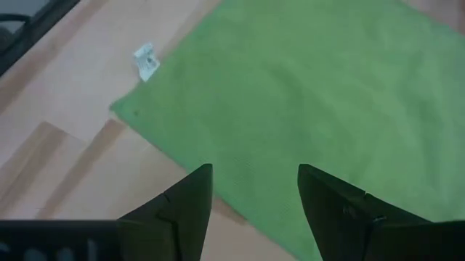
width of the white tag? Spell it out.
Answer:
Two centimetres
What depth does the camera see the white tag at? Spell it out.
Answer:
Twenty-one centimetres
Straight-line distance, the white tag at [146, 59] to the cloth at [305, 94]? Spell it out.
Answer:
Fifteen centimetres
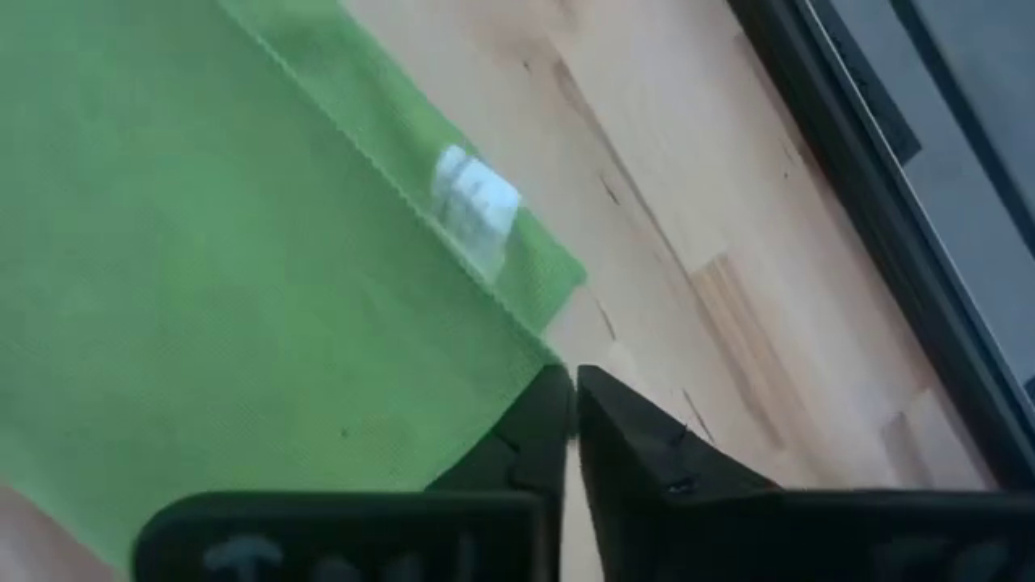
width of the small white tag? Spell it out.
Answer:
Four centimetres
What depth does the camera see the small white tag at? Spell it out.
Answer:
Twenty-one centimetres
